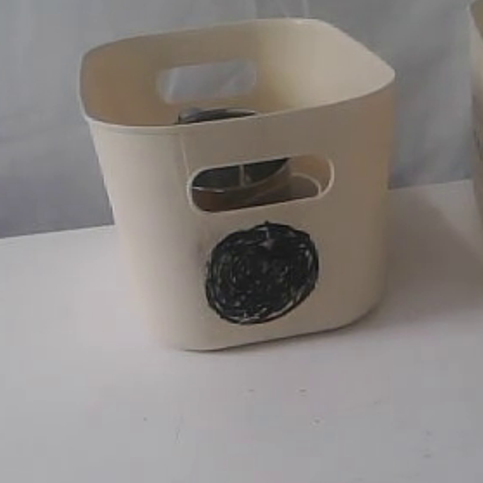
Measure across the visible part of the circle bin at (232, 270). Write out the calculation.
Physical span ≈ 15.8 cm
Edges: (111, 202), (389, 163)
Apparent span = √((389 − 111)² + (202 − 163)²) = 281 px
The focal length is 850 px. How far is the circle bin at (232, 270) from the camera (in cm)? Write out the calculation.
Distance from the camera = focal length × physical span / apparent span = 850 × 15.8 / 281 = 47.8 cm
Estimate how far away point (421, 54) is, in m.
0.73
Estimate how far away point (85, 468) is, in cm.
43.9
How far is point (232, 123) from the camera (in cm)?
43.4
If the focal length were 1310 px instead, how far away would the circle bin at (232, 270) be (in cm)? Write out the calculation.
Distance from the camera = focal length × physical span / apparent span = 1310 × 15.8 / 281 = 73.7 cm
